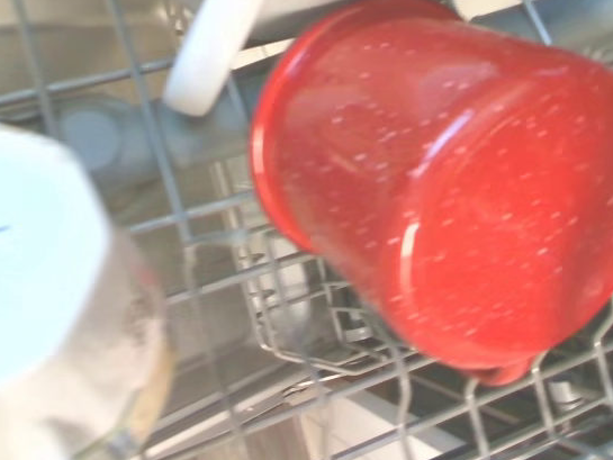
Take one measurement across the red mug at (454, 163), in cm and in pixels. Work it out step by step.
Real size ≈ 7.4 cm
Endpoints: (384, 319), (511, 37)
Size in the image = √((511 - 384)² + (319 - 37)²) = 309 px
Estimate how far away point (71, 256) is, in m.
0.129
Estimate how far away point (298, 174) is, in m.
0.192
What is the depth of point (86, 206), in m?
0.133
